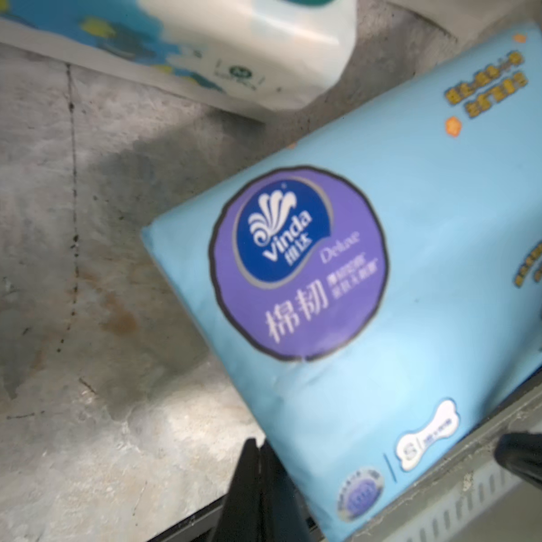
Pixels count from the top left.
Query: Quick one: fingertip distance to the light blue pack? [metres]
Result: 0.063 meters
